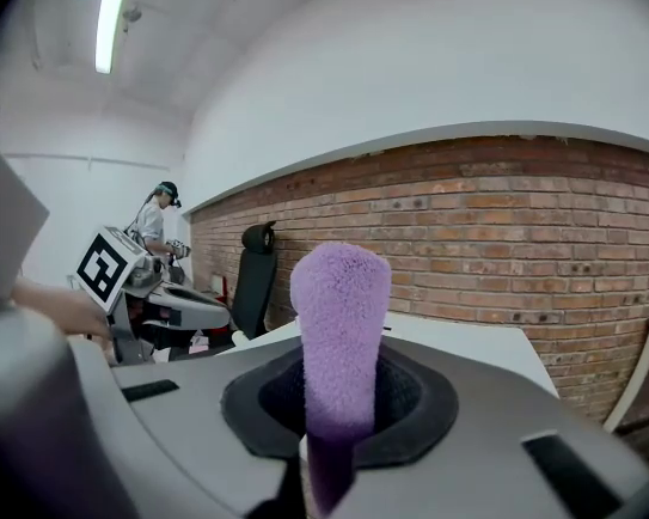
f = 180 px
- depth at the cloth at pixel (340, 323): 0.069 m
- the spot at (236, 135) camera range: 1.167 m
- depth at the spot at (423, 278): 0.633 m
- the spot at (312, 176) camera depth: 0.919 m
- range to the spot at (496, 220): 0.450 m
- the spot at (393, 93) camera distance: 0.476 m
